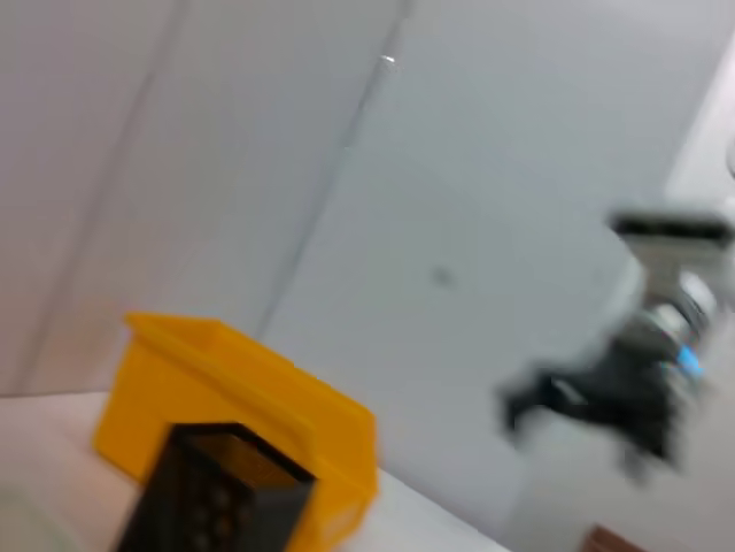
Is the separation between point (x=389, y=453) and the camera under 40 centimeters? No
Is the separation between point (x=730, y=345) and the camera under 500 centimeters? Yes
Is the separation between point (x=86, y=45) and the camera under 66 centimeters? Yes
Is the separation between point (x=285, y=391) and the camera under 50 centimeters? No
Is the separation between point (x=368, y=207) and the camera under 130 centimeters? Yes
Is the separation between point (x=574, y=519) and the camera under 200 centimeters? No
